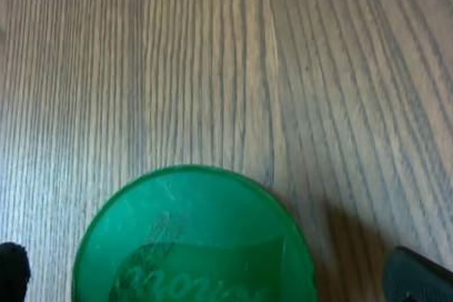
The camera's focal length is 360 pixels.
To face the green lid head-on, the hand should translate 0.4 centimeters to the left and 0.6 centimeters up.
